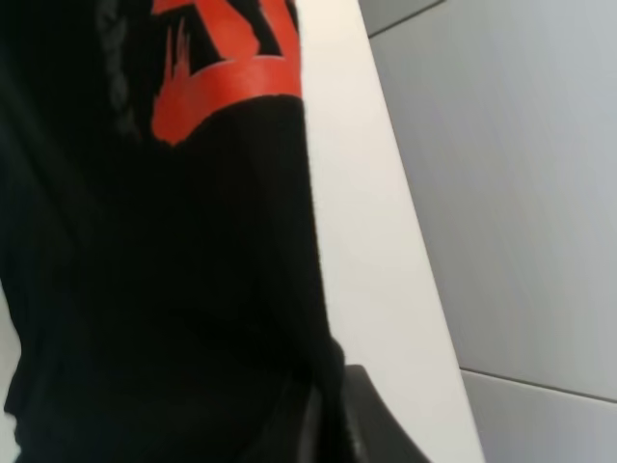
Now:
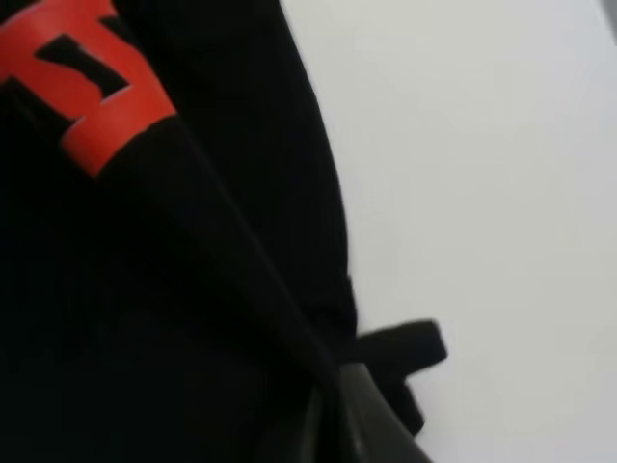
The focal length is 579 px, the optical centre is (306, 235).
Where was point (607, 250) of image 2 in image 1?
[404, 341]
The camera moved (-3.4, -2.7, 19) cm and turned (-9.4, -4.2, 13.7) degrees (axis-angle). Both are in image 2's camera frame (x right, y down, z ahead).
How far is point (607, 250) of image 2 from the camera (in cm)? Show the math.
Same point in image 1: (404, 341)
Lens distortion: small
Without the rotation = (404, 341) rotated by (9.4, 4.2, -13.7) degrees = (458, 215)
Parallax in x = 458 - 607 = -149 px
Pixels from centre = 458 - 306 = 152 px
Depth = (focal length × move right - pixels from centre × move ahead) / parallax = (579 × (-3.4) - 152 × 19) / (-149) = (-1968.6 - 2888) / (-149) = -4856.6 / (-149) = 32.6 cm
